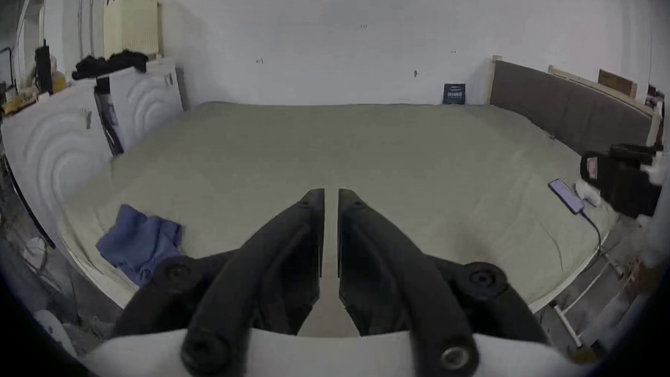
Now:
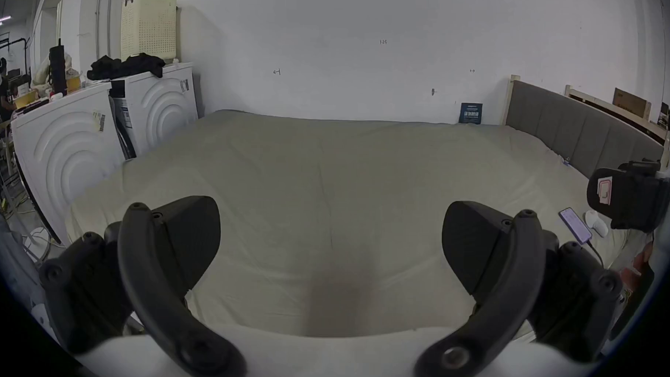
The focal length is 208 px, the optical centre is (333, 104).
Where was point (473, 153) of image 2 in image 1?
[458, 130]
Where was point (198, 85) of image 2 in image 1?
[182, 79]
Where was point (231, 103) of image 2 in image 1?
[216, 95]
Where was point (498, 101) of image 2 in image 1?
[481, 81]
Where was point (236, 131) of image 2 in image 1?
[222, 121]
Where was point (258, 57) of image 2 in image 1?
[241, 47]
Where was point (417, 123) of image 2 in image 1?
[401, 105]
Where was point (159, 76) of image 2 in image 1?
[143, 72]
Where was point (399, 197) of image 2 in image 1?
[386, 173]
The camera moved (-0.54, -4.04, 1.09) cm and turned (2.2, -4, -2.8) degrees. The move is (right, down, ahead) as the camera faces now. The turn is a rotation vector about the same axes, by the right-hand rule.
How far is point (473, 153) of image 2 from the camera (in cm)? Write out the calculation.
Match in image 1: (458, 130)
Lens distortion: too large to triangulate
Estimated depth ≈ 77.7 cm
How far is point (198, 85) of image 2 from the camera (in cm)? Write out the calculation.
Match in image 1: (182, 79)
Lens distortion: too large to triangulate
Estimated depth ≈ 133.9 cm
